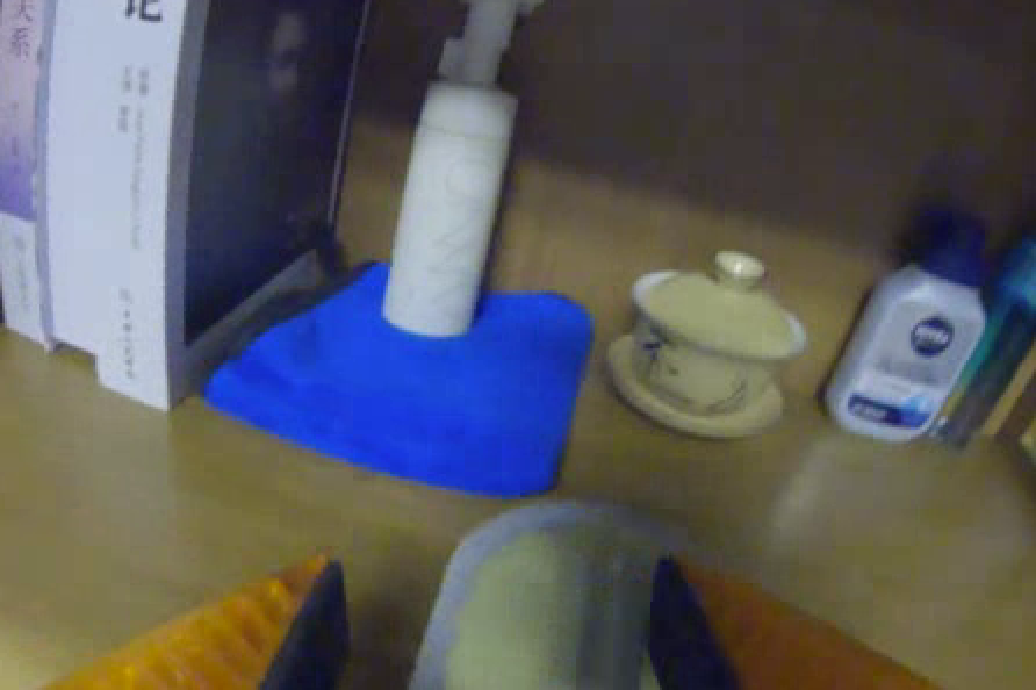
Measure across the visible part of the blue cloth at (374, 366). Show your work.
Real size: about 13.1 cm
Endpoints: (255, 342), (574, 406)
Apparent size = sqrt((574 - 255)^2 + (406 - 342)^2) = 325 px
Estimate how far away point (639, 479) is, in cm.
29.1
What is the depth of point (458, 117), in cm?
32.1
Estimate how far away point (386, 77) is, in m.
0.366
